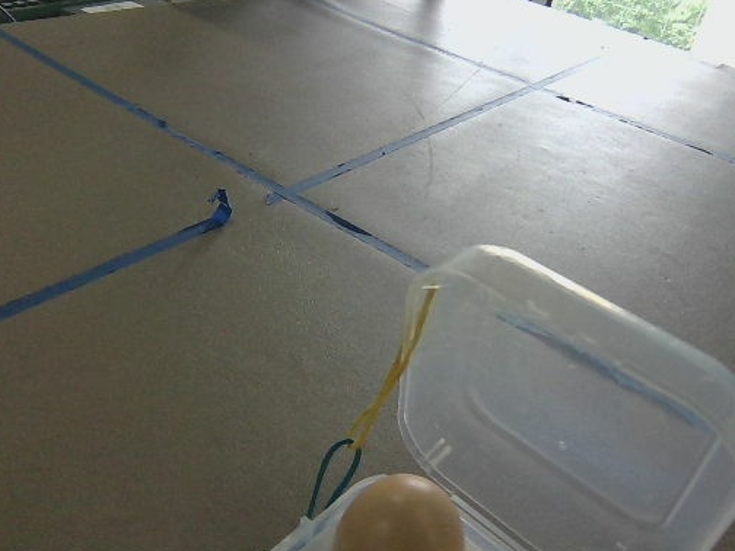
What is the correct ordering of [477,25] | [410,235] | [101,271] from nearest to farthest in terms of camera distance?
[101,271]
[410,235]
[477,25]

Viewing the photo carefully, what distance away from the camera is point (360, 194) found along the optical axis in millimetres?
503

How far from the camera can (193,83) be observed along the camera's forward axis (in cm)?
62.6

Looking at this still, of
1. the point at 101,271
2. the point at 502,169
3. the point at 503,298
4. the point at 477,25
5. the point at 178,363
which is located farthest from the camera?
the point at 477,25

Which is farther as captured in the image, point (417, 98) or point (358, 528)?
point (417, 98)

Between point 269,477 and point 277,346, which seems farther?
point 277,346

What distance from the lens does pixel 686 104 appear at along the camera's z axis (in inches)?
31.58

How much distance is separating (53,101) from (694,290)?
0.51 m

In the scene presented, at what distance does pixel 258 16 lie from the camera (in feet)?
2.70

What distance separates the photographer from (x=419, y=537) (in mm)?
209

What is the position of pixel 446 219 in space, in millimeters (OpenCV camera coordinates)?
(58, -41, 491)

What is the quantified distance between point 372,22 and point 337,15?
4.7cm

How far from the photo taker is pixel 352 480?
297 mm

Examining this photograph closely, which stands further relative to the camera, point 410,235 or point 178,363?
point 410,235

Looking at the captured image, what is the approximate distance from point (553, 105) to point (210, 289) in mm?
486

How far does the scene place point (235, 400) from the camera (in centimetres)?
32.5

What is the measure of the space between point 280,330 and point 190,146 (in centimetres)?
22.1

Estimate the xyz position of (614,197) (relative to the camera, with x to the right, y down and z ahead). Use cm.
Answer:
(20.9, -6.6, 56.2)

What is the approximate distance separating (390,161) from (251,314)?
228 millimetres

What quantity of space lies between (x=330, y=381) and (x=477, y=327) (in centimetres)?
13.0

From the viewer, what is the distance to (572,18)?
1078mm

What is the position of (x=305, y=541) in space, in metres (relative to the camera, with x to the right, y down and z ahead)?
(-0.020, 0.088, 0.229)

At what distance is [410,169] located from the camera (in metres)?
0.55
